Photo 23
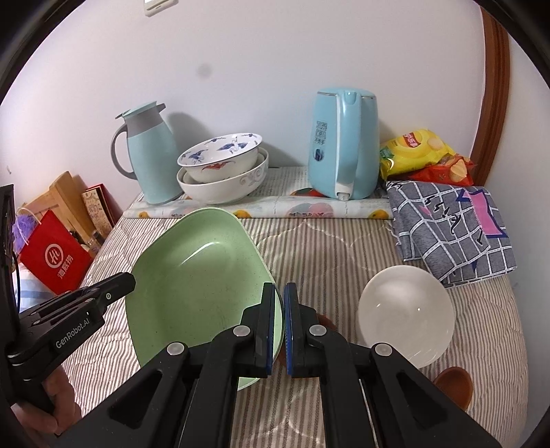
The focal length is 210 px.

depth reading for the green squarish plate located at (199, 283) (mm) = 167
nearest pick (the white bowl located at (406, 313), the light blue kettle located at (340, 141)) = white bowl
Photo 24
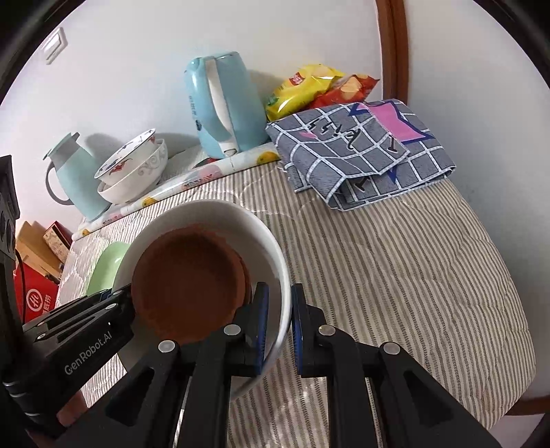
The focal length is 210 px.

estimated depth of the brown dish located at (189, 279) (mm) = 125
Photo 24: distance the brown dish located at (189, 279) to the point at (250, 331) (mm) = 67
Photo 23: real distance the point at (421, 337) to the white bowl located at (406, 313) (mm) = 39
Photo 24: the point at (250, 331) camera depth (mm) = 79
